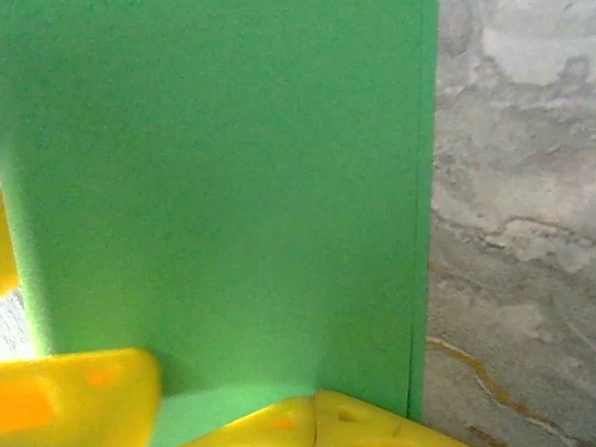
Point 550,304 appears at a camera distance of 6 centimetres.
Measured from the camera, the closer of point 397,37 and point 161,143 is point 397,37.
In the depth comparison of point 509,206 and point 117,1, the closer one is point 509,206.
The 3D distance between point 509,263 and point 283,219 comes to 4 centimetres.
